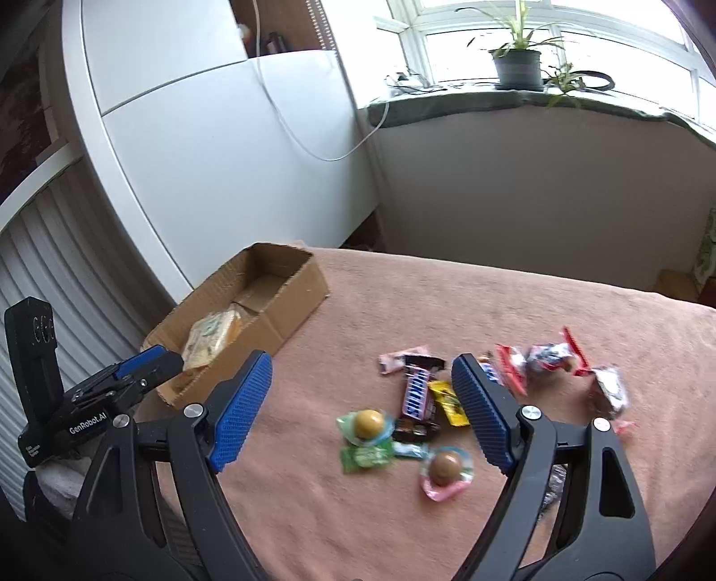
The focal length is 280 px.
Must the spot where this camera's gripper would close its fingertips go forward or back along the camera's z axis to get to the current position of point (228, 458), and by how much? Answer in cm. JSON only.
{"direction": "back", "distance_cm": 6.4}

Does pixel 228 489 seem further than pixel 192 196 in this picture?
No

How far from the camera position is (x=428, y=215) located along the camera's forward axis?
0.805 m

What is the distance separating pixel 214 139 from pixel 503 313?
0.510m

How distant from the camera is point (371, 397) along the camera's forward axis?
0.244 metres

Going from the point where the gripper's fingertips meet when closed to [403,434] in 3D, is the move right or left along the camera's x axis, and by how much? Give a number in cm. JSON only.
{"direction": "right", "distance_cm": 3.5}

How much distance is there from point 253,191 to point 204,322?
0.271 m

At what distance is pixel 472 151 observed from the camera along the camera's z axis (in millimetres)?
604

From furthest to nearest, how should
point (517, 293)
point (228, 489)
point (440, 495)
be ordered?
point (517, 293)
point (228, 489)
point (440, 495)

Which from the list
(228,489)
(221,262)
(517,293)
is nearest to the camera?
(228,489)

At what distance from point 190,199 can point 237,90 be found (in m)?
0.231

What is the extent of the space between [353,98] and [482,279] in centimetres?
65.3

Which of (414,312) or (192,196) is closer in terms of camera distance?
(414,312)

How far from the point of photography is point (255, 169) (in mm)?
474

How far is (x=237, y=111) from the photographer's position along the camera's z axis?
40.5 cm

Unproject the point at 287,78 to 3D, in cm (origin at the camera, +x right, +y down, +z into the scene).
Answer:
(-16.1, -45.3, 47.3)

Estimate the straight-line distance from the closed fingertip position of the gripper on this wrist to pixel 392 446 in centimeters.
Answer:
11.9

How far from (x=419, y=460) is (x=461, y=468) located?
0.120 ft

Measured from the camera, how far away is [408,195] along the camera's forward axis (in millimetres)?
796

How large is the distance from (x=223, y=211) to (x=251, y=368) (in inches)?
16.66

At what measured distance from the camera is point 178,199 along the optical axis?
35.7 cm

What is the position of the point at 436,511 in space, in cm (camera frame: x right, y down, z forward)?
(5.7, 17.0, 14.6)

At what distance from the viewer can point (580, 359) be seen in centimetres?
18.3

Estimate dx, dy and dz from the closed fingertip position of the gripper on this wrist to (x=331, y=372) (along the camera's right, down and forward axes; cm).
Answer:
(-3.1, 5.8, 15.0)

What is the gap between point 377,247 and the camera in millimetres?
965

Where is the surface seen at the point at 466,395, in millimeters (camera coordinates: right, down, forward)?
(41, 43, 94)

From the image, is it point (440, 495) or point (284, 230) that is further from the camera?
point (284, 230)
